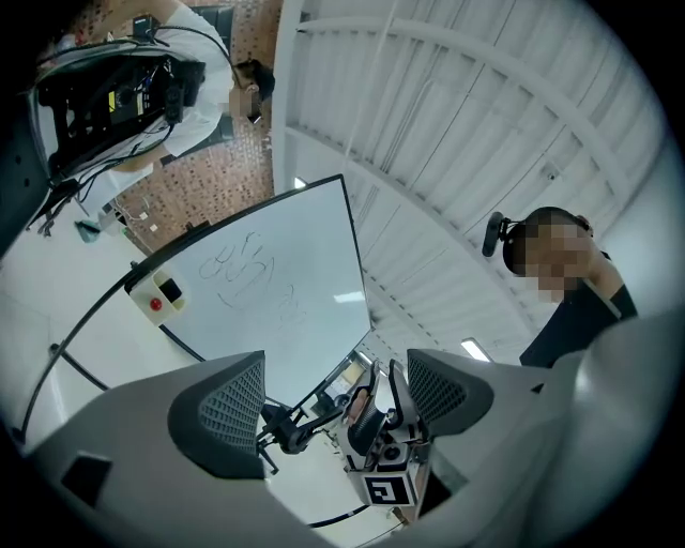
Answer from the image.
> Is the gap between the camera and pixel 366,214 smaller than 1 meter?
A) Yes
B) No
B
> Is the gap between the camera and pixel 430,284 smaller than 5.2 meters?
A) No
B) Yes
B
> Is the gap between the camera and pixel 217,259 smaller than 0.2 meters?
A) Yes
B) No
B
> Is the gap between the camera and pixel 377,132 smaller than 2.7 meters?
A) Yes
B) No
A
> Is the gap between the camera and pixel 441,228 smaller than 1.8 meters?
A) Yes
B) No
A
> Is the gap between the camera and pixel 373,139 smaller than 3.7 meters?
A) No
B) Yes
B
